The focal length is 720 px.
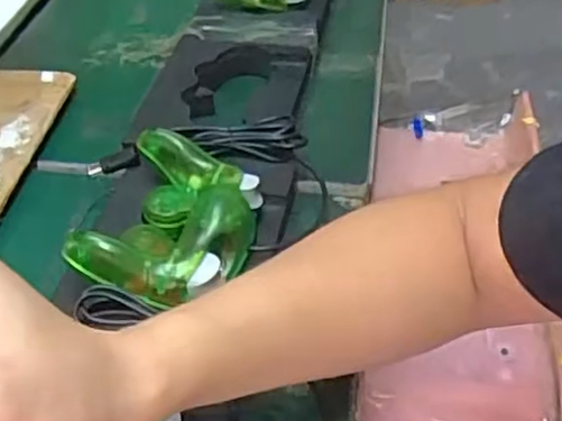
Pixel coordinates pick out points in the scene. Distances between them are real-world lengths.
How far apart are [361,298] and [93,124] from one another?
1.259 ft

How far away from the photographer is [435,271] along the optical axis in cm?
38.8

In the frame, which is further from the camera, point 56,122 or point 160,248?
point 56,122

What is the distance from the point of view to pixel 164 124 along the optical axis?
60.9 centimetres

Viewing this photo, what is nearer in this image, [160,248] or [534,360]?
[160,248]

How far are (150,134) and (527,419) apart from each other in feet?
1.09

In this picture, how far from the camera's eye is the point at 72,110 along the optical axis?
0.67 m

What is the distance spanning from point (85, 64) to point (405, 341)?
49.5 cm

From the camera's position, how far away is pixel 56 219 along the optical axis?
0.60m

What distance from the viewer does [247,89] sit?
70.1cm

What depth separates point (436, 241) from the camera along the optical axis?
39.1cm

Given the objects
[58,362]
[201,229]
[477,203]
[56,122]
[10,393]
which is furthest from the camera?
[56,122]

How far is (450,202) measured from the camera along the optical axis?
16.10 inches

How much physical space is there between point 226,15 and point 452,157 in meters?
0.28

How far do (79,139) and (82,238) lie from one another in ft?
0.80

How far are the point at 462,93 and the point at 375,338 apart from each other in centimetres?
196.6

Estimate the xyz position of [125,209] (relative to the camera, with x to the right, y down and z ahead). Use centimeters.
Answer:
(-11.6, -0.1, 52.8)

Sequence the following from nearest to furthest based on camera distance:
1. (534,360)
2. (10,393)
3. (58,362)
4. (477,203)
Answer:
(10,393) < (58,362) < (477,203) < (534,360)

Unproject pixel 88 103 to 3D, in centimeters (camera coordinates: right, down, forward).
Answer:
(-18.8, -10.4, 68.6)

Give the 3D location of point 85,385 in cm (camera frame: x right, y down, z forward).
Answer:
(-6.3, 5.7, 22.8)

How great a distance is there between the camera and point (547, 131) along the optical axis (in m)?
2.12

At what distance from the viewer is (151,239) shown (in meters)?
0.47

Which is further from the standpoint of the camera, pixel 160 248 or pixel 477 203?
pixel 160 248
